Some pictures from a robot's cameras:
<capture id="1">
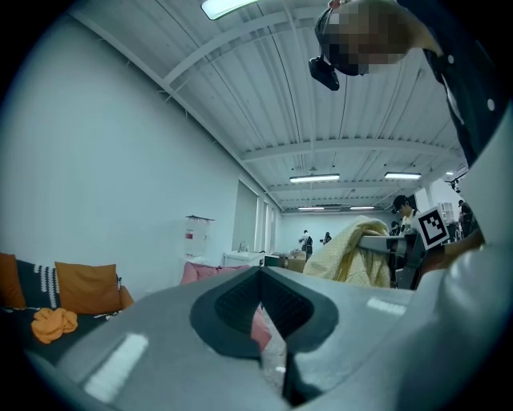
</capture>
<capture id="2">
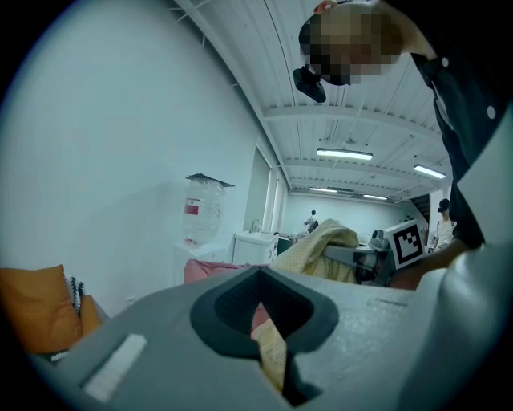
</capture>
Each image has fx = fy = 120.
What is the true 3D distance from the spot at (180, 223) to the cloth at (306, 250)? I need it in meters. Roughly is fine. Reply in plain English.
The distance of the spot at (180, 223) from the cloth at (306, 250) is about 0.9 m.
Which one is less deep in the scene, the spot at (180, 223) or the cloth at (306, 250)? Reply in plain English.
Of the spot at (180, 223) and the cloth at (306, 250), nearest the camera position is the cloth at (306, 250).
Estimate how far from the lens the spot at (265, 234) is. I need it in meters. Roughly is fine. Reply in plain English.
The range from the camera to the spot at (265, 234) is 2.2 m.
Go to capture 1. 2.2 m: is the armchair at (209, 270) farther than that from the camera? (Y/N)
N
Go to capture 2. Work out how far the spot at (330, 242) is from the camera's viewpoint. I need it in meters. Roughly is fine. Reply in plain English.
The image puts the spot at (330, 242) at a depth of 0.2 m.
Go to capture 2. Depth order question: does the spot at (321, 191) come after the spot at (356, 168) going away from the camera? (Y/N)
Y
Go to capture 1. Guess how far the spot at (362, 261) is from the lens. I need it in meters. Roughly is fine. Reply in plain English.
The spot at (362, 261) sits 0.2 m from the camera.
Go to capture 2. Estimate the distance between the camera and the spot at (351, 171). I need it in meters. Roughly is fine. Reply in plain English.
The depth of the spot at (351, 171) is 2.8 m.
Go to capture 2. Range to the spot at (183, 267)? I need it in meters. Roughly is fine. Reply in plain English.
The distance from the camera to the spot at (183, 267) comes out to 0.7 m.
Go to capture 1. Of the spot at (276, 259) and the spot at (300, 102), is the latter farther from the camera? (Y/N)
N
